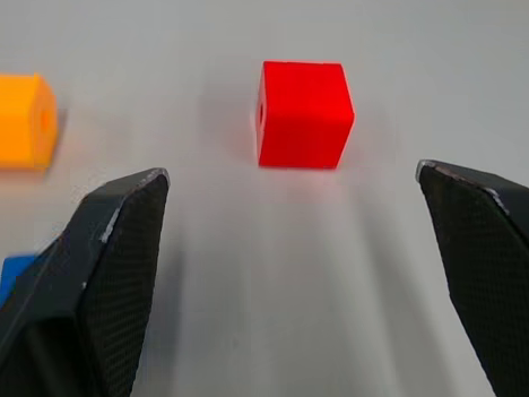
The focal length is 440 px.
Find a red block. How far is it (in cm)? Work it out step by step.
Pixel: (305, 113)
Endpoints: (303, 169), (307, 63)
Size in the image = √((307 - 303)² + (169 - 63)²) = 106 px
Physical size ≈ 3.9 cm
Distance = focal length · physical size / size in the image = 440 · 3.9 / 106 = 16.2 cm
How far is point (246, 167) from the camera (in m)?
0.17
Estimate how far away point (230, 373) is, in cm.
11.7
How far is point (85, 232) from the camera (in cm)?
6.7
